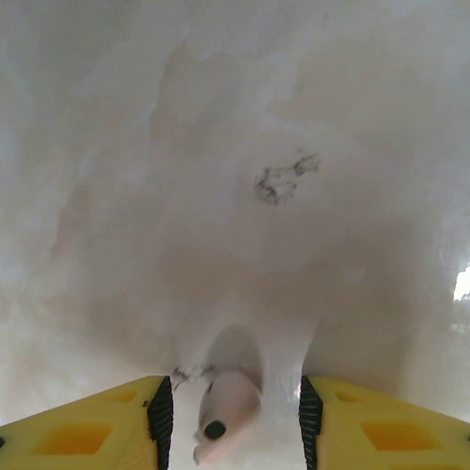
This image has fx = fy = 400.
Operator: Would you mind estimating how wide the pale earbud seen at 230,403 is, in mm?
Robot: 11 mm
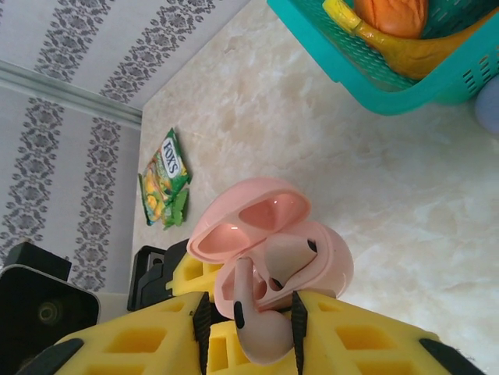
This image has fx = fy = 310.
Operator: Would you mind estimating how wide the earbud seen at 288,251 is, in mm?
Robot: 15 mm
